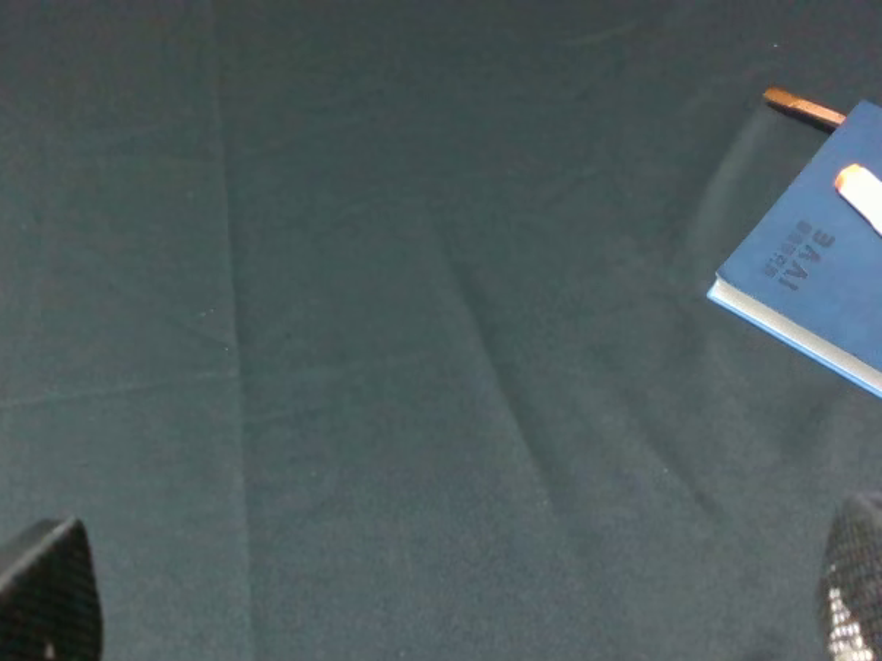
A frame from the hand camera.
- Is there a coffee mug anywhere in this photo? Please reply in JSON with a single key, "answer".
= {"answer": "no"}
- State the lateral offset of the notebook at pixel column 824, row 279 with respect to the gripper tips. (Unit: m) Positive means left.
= -0.190
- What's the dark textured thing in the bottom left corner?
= It looks like one of the gripper's fingers.
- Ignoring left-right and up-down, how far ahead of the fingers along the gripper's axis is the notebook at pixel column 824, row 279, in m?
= 0.302
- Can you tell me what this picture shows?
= A blue book or notebook with a white and orange item on top and a brown stick-like object beside it lies at the right of a dark, creased cloth, with parts of two textured gripper fingers at the bottom corners.
